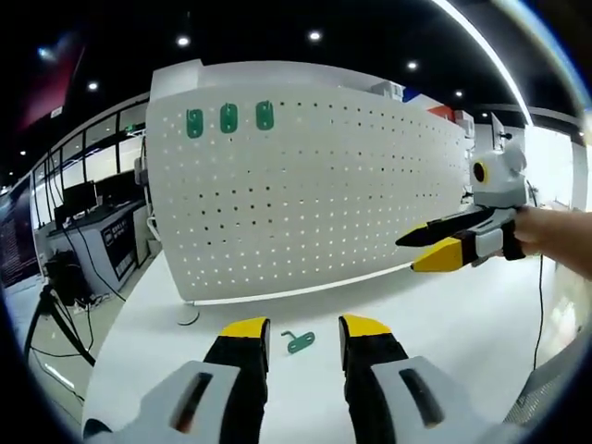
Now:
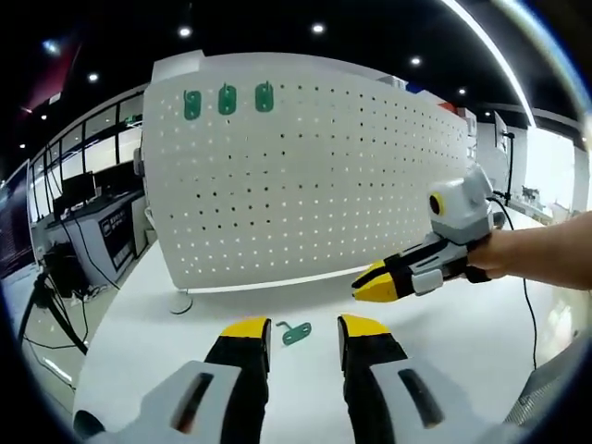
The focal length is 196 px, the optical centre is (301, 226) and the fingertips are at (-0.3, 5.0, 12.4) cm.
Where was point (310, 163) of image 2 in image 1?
[310, 178]
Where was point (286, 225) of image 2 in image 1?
[288, 239]
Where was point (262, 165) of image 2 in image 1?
[264, 181]
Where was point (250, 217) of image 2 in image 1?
[254, 232]
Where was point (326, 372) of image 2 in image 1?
[327, 377]
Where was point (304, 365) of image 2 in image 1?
[307, 372]
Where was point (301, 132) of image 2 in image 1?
[300, 149]
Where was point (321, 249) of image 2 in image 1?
[323, 261]
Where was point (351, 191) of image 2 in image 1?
[350, 205]
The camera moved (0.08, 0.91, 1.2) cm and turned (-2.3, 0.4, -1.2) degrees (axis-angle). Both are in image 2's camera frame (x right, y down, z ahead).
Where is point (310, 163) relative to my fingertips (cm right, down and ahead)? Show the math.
Same point in image 1: (310, 178)
Lens distortion: small
Without the rotation = (310, 178) rotated by (2.3, -0.4, 1.2) degrees = (310, 170)
Shift in y = 170 - 163 = 7 px, too small to triangulate
Depth by eye: about 28.3 cm
Right of the camera: about 1.4 cm
Down from the camera: about -9.5 cm
From the fingertips = (right, down, depth) - fingertips = (1.4, -9.5, 28.3) - (-0.3, 5.0, 12.4) = (1.7, -14.5, 15.9) cm
Between the fingers? no
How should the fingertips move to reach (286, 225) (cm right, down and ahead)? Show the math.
Same point in image 1: (288, 239)
Lens distortion: small
Without the rotation = (288, 239) rotated by (2.3, -0.4, 1.2) degrees = (286, 231)
Shift in y = 231 - 225 = 6 px, too small to triangulate
Depth by eye: about 31.0 cm
Right of the camera = (x - centre x) * depth / focal length = (286 - 301) * 31.0 / 196 = -2.4 cm
Down from the camera = (y - centre y) * depth / focal length = (225 - 226) * 31.0 / 196 = -0.2 cm
From the fingertips = (right, down, depth) - fingertips = (-2.4, -0.2, 31.0) - (-0.3, 5.0, 12.4) = (-2.1, -5.2, 18.6) cm
Between the fingers? no
